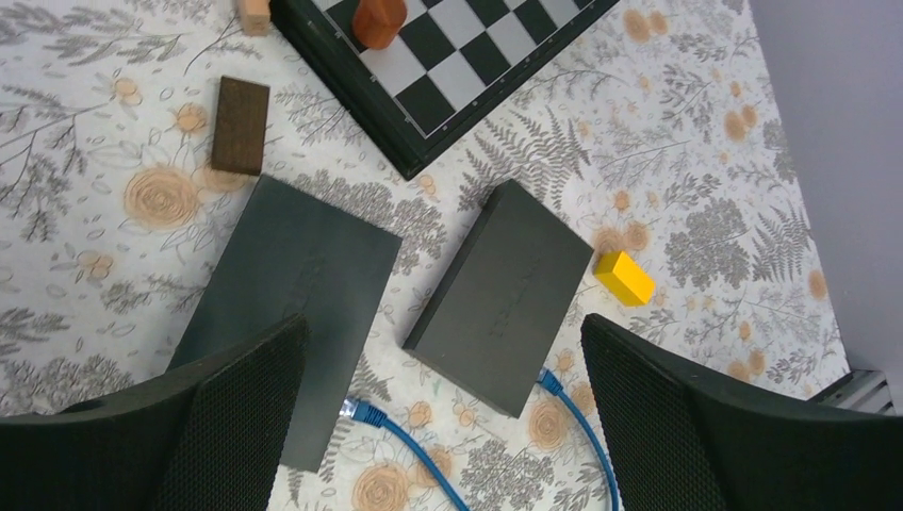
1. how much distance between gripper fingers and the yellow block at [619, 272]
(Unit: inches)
11.7
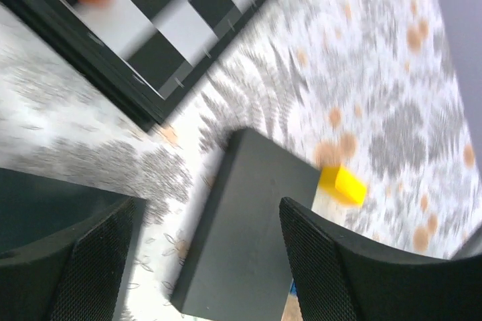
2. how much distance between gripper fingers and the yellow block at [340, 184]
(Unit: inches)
8.1
